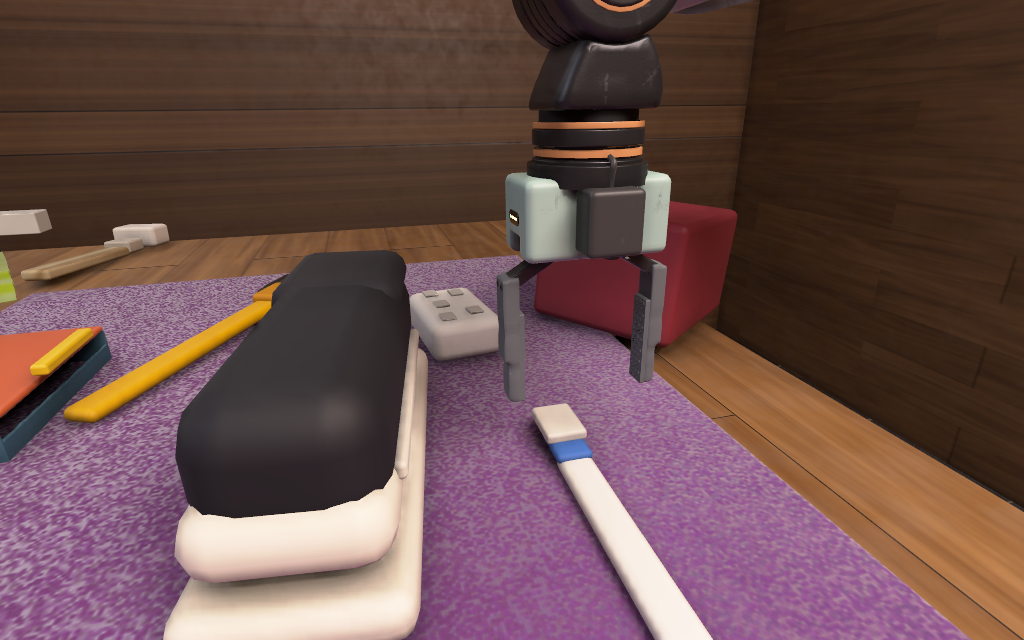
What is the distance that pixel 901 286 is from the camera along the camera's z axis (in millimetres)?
1747

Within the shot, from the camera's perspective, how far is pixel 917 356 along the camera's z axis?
172.0cm

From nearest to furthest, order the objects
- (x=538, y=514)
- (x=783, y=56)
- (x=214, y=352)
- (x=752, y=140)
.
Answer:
(x=538, y=514), (x=214, y=352), (x=783, y=56), (x=752, y=140)

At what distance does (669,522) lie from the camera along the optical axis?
348mm

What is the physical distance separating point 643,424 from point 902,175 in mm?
1760

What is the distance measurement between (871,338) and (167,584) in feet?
6.98

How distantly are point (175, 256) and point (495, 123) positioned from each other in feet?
4.39

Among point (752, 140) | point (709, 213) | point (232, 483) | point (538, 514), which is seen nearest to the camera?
point (232, 483)

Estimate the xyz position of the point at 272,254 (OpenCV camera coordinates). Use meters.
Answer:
(-0.479, -0.131, 1.086)

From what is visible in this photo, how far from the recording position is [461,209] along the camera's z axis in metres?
2.17

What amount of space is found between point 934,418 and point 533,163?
1.94m

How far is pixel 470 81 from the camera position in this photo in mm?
2017

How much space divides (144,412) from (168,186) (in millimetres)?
1720

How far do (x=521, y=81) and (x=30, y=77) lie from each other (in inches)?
62.21

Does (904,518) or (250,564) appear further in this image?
(904,518)

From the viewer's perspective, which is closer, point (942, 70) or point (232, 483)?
point (232, 483)

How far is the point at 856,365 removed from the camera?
6.375 feet

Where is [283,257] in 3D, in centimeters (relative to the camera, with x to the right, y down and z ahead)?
(-44.7, -12.2, 106.2)

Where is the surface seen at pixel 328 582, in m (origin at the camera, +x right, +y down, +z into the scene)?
(-0.091, 0.130, 0.269)

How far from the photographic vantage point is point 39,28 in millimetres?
1642

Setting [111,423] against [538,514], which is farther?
[111,423]

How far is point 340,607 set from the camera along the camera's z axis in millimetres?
257

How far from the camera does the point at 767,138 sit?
7.365ft
